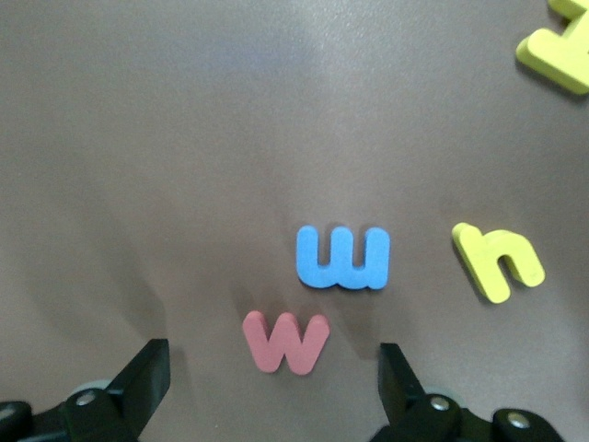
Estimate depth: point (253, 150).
5.6 in
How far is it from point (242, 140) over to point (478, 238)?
3.9 in
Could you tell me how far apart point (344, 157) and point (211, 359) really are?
4.1 in
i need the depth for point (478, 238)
5.4 in
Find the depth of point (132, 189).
5.8 in
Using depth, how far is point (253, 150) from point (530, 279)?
4.7 in
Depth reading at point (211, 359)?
6.2 in
